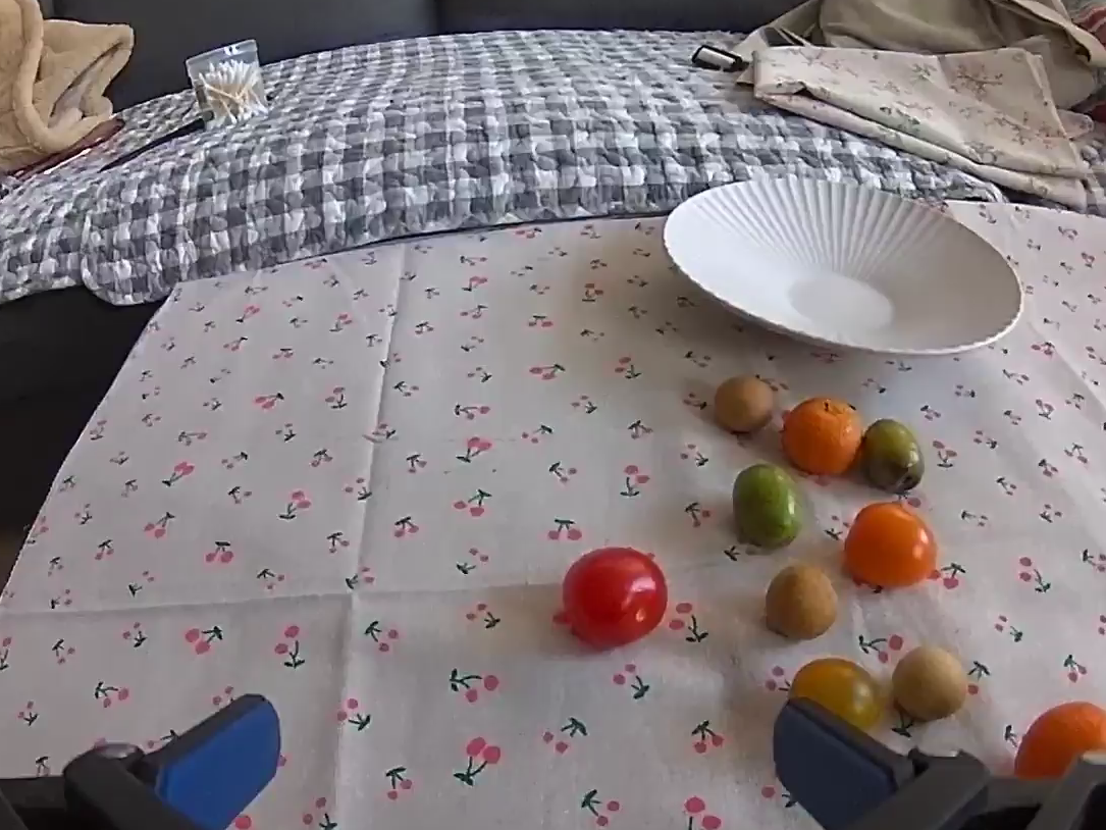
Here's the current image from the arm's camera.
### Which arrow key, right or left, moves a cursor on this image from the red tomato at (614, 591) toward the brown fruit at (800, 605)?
Right

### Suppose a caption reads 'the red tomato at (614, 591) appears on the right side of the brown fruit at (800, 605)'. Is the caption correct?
No

